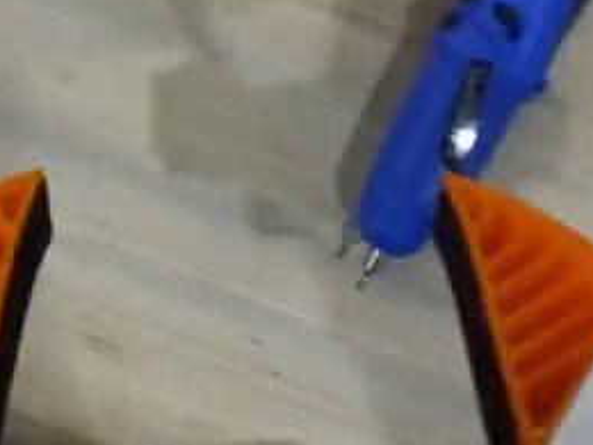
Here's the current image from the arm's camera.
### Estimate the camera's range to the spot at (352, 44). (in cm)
Around 38.1 cm.

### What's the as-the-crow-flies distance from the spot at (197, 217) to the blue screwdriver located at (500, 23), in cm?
Around 16.7 cm.

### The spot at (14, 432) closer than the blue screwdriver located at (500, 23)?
Nope.

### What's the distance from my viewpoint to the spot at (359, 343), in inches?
Around 17.1 in.

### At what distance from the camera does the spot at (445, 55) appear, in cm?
Around 34.9 cm.

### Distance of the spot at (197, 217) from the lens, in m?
Around 0.408 m.

